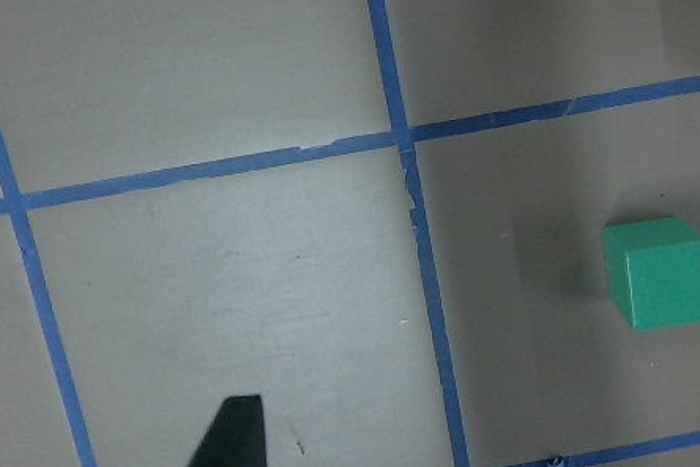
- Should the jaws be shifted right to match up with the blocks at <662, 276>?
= yes
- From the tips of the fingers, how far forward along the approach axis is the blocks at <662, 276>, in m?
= 0.255
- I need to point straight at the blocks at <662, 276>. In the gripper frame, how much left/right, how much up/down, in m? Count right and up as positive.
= (0.121, -0.047)
